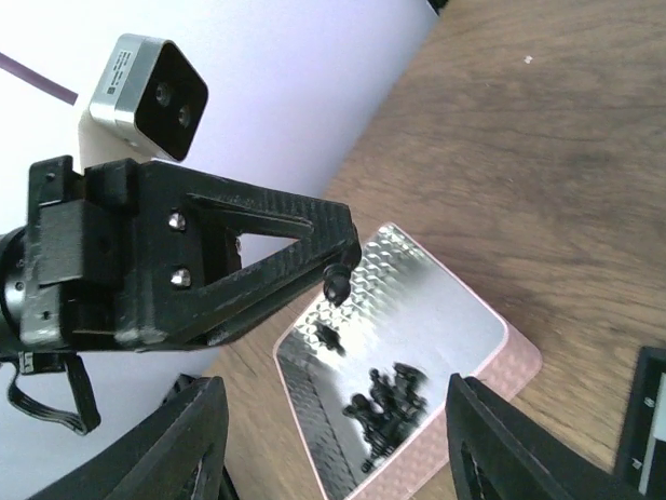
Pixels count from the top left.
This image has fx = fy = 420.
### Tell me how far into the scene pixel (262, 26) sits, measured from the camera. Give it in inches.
22.4 in

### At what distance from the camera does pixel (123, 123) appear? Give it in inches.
6.5 in

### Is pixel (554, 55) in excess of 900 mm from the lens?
No

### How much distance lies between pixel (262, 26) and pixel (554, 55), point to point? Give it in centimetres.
36.8 cm

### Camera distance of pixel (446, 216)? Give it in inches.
16.1 in

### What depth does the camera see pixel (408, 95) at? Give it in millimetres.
571 mm

